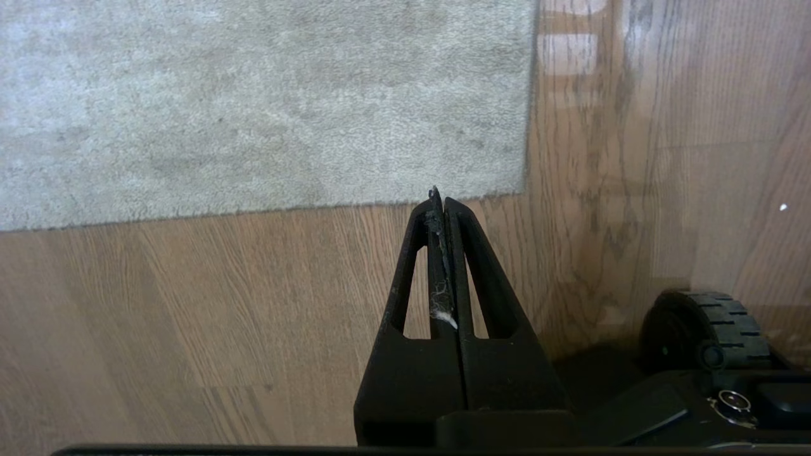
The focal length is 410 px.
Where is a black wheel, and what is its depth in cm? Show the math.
Position in the image: (699, 334)
Edges: (641, 331), (760, 328)
Size in the image = √((760 − 641)² + (331 − 328)²) = 119 px
True size ≈ 13.5 cm
Depth = focal length × true size ÷ size in the image = 410 × 13.5 ÷ 119 = 46.5 cm
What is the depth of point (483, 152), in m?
0.454
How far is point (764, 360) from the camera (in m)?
0.419
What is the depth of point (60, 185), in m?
0.496
